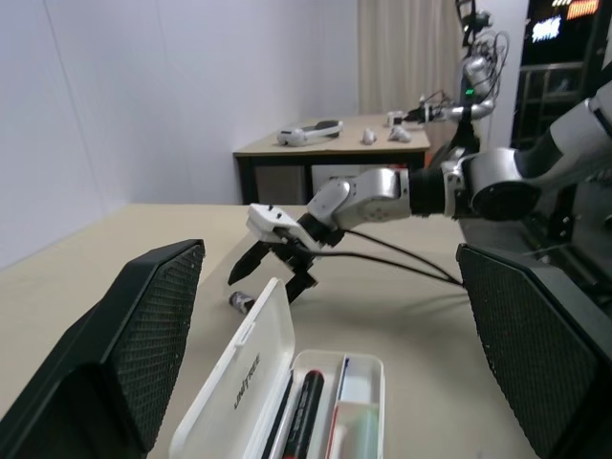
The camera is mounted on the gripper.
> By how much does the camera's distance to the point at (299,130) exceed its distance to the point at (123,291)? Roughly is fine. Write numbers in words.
One hundred forty-two centimetres
